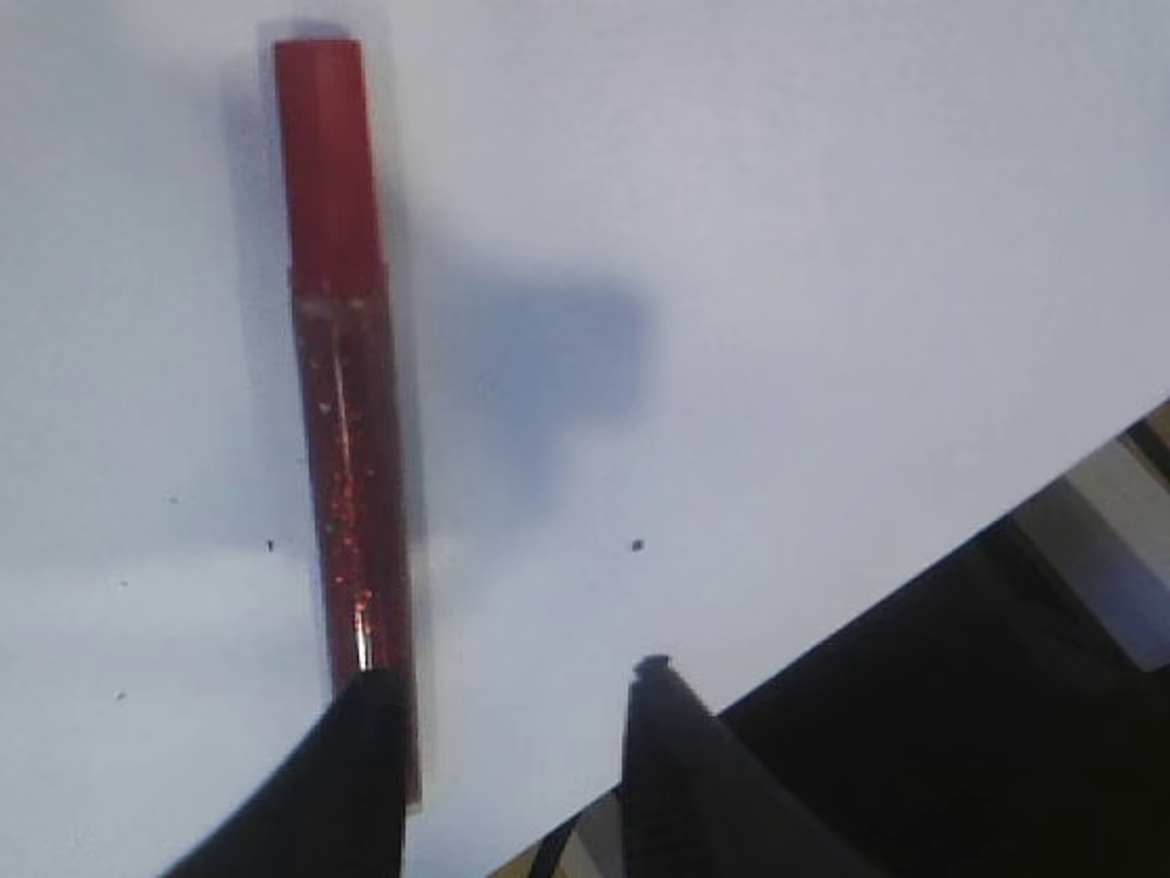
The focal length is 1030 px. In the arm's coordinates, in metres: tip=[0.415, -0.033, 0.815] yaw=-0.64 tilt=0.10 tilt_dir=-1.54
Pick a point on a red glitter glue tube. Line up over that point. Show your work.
Red glitter glue tube: at (347, 389)
Spot straight below the gripper: (494, 522)
Gap right in the picture ≈ -0.021 m
Gap up in the picture ≈ 0.028 m
Picture right, in the arm's axes = (cos(yaw), sin(yaw)) = (cos(-0.64), sin(-0.64)) = (0.802, -0.597)
Picture up, in the arm's axes = (-sin(yaw), cos(yaw)) = (0.597, 0.802)
Move = gap right × picture right + gap up × picture up = -0.021 × (0.802, -0.597) + 0.028 × (0.597, 0.802) = (0.000, 0.035) m
Goal = tip + move = (0.415, -0.033) + (0.000, 0.035) = (0.415, 0.002) m
Distance to move = √(0.000² + 0.035²) = 0.035 m
Lined up to begin with (within 0.02 m)? 0.035 ≥ 0.02, so no
